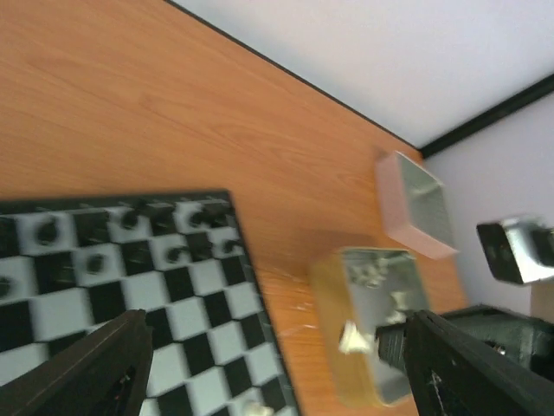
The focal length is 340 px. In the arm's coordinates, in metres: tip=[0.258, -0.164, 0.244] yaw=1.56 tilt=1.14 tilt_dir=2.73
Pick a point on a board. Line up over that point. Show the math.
Board: pixel (218, 363)
Going straight down, the gripper lands at: (74, 384)
Offset right in the image ≈ 0.108 m
Offset up in the image ≈ 0.022 m
Image right, in the arm's axes = (cos(yaw), sin(yaw)) = (cos(1.56), sin(1.56)) = (0.011, 1.000)
Image up, in the arm's axes = (-sin(yaw), cos(yaw)) = (-1.000, 0.011)
Move = offset right × image right + offset up × image up = 0.108 × (0.011, 1.000) + 0.022 × (-1.000, 0.011) = (-0.021, 0.108) m
Goal = tip + move = (0.258, -0.164) + (-0.021, 0.108) = (0.237, -0.056) m
Length of the move = √((-0.021)² + 0.108²) = 0.110 m
Already lined up (within 0.02 m)? 0.110 ≥ 0.02, so no
